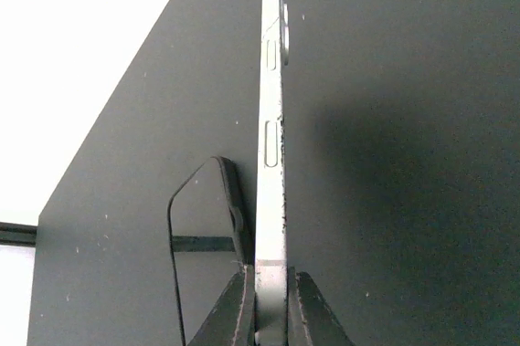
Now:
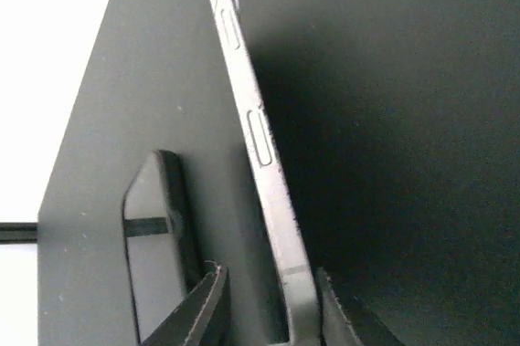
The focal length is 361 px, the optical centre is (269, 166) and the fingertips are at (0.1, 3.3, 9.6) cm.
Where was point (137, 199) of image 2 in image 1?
[189, 199]
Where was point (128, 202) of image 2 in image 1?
[176, 202]
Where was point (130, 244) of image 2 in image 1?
[174, 246]
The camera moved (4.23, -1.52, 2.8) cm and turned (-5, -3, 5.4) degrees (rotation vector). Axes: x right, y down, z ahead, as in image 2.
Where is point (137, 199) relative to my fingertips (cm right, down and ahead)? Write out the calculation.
In image 1: (189, 199)
Lens distortion: small
Corrected for the turn = (189, 199) rotated by (5, 3, -5.4) degrees = (211, 174)
Parallax in x = 211 - 137 = 74 px
Pixels from centre = 211 - 269 = -58 px
Depth = (focal length * move right - pixels from centre * move ahead) / parallax = (361 * 4.23 - (-58) * 2.8) / 74 = (1527.03 - (-162.4)) / 74 = 1689.43 / 74 = 22.8 cm
Right of the camera = (x - centre x) * depth / focal length = (137 - 269) * 22.8 / 361 = -8.3 cm
Down from the camera = (y - centre y) * depth / focal length = (199 - 166) * 22.8 / 361 = 2.1 cm
From the fingertips = (right, down, depth) - fingertips = (-8.3, 2.1, 22.8) - (0.1, 3.3, 9.6) = (-8.4, -1.2, 13.2) cm
If I closed now, would that point be between the fingertips? no
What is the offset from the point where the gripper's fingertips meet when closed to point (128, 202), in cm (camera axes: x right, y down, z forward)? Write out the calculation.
In image 1: (176, 202)
Lens distortion: small
Corrected for the turn = (176, 202) rotated by (5, 3, -5.4) degrees = (199, 178)
Parallax in x = 199 - 128 = 71 px
Pixels from centre = 199 - 269 = -70 px
Depth = (focal length * move right - pixels from centre * move ahead) / parallax = (361 * 4.23 - (-70) * 2.8) / 71 = (1527.03 - (-196)) / 71 = 1723.03 / 71 = 24.3 cm
Right of the camera = (x - centre x) * depth / focal length = (128 - 269) * 24.3 / 361 = -9.5 cm
Down from the camera = (y - centre y) * depth / focal length = (202 - 166) * 24.3 / 361 = 2.4 cm
From the fingertips = (right, down, depth) - fingertips = (-9.5, 2.4, 24.3) - (0.1, 3.3, 9.6) = (-9.6, -0.9, 14.7) cm
If I closed now, would that point be between the fingertips? no
